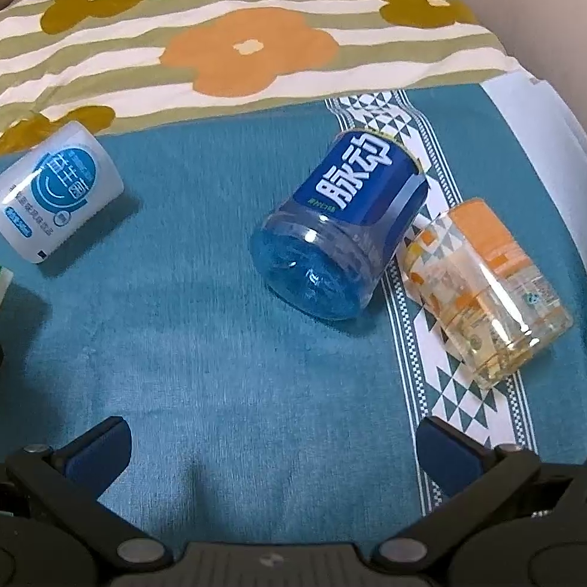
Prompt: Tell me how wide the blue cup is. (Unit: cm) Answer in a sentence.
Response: The real-world width of the blue cup is close to 5.3 centimetres.

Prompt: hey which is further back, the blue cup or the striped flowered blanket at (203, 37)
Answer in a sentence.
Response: Comparing how far the blue cup and the striped flowered blanket are from the camera, the farther is the striped flowered blanket.

